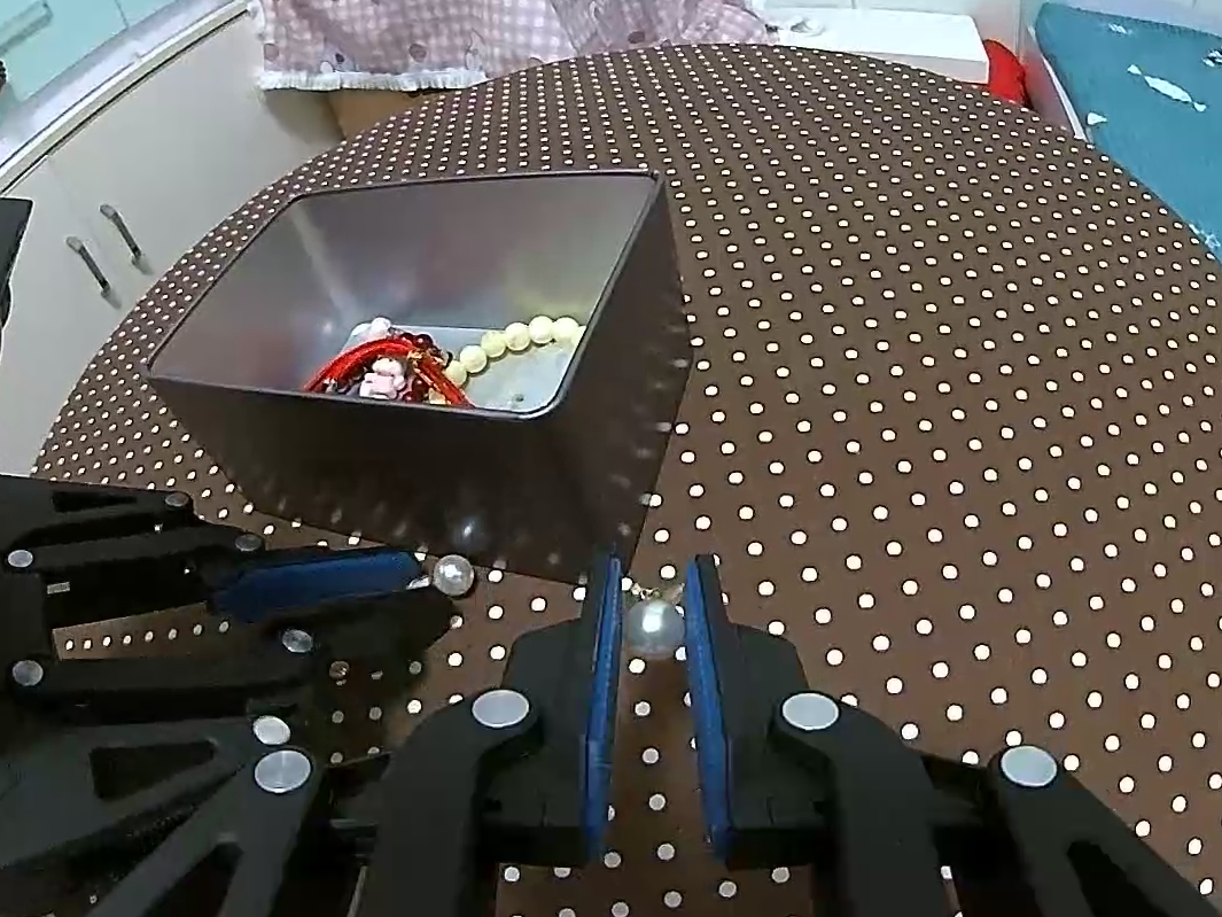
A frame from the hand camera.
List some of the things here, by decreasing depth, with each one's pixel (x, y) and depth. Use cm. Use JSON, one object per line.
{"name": "white cabinet", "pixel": [155, 169], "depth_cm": 80.8}
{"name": "red bracelet", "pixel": [349, 366], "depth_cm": 24.6}
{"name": "cream bead bracelet", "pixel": [544, 329], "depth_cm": 24.0}
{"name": "dark metal box", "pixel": [536, 492], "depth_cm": 15.9}

